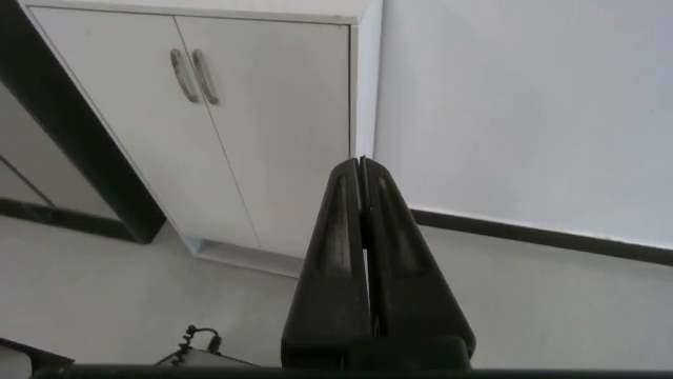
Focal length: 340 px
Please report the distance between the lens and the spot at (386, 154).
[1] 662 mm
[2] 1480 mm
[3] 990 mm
[3] 990 mm
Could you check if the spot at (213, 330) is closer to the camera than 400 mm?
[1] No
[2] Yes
[1] No
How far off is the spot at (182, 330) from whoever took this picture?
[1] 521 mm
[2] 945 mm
[2] 945 mm
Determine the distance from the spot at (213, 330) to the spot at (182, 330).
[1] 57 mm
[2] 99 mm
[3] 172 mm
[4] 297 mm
[2] 99 mm
